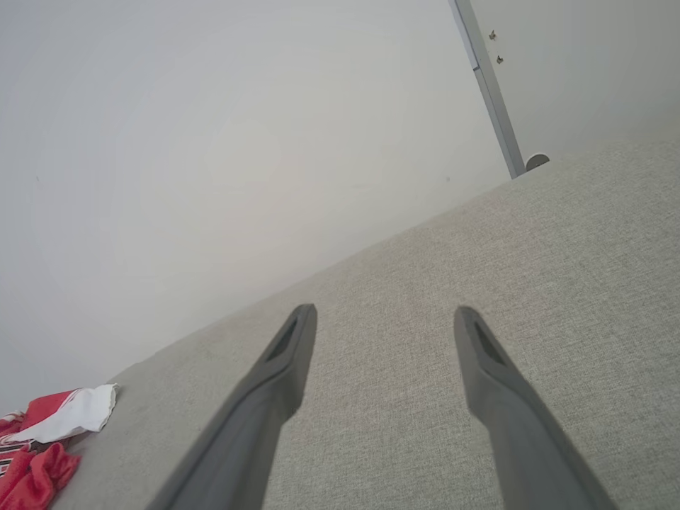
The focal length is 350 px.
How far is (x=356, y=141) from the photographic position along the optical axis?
57.5 centimetres

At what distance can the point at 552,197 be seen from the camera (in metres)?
0.29

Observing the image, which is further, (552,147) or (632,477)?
(552,147)

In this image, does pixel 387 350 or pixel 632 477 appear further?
pixel 387 350

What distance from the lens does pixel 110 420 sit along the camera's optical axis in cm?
46.5

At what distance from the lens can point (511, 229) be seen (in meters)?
0.29

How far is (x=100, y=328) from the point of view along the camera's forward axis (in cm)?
85.7

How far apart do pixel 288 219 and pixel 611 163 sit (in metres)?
0.51

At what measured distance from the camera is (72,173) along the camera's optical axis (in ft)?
2.13

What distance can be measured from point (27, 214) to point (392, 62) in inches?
28.36

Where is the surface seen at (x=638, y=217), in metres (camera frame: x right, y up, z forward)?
(0.211, 0.027, 0.221)

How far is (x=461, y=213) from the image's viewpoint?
365 mm

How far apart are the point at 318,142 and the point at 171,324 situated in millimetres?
549

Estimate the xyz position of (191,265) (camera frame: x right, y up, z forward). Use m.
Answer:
(-0.296, -0.022, 0.736)

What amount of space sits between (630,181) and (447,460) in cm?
25.9

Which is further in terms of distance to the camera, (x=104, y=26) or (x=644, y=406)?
(x=104, y=26)

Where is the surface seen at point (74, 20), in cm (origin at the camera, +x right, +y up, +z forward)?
(-38.5, 34.0, 52.5)

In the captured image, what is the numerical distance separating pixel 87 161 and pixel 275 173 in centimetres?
32.2

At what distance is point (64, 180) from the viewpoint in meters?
0.66

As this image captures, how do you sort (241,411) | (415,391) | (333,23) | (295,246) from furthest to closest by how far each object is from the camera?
(295,246), (333,23), (415,391), (241,411)

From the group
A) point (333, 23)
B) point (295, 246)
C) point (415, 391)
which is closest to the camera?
point (415, 391)

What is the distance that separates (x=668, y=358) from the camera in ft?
0.49

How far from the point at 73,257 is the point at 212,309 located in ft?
0.94
